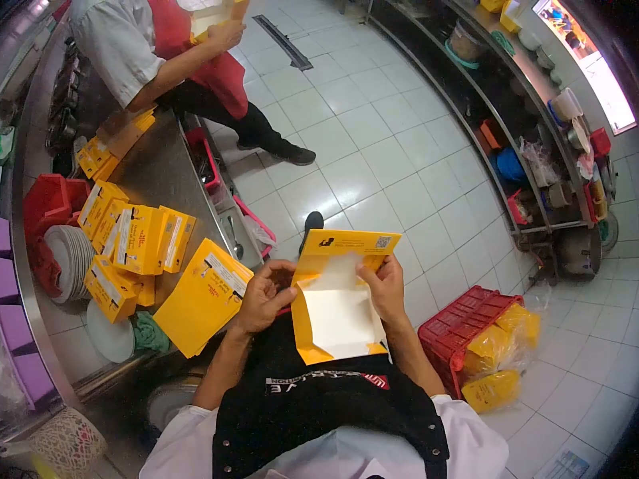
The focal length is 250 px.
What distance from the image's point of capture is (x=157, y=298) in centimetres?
57.6

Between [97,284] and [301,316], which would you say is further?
[97,284]

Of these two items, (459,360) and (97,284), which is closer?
(97,284)

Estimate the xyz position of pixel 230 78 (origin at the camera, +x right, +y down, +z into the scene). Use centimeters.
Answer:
(-30.4, -58.5, 70.3)

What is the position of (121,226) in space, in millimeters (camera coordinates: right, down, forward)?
(-459, -35, 436)

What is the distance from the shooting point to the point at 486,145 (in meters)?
1.448

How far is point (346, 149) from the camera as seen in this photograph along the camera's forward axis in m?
1.502

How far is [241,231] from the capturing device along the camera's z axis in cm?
98.1

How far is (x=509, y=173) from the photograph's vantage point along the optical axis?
136.1 centimetres

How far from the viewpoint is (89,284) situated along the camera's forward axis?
41.9 centimetres

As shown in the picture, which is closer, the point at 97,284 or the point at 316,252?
the point at 316,252

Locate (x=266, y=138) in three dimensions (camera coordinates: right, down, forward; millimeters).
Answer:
(-328, -647, 1443)

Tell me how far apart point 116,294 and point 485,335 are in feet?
4.815

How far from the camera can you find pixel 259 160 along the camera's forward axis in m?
1.473

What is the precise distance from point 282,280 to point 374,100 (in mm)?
1638

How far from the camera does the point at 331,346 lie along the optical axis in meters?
0.370

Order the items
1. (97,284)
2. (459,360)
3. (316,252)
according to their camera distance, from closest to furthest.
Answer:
(316,252)
(97,284)
(459,360)

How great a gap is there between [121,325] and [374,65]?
218.5 centimetres

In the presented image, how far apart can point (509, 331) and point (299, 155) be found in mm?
1567

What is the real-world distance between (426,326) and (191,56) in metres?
1.731

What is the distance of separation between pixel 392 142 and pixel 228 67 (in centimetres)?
118.6

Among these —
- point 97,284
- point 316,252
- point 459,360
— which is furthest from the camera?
point 459,360

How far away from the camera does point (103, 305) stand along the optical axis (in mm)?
420
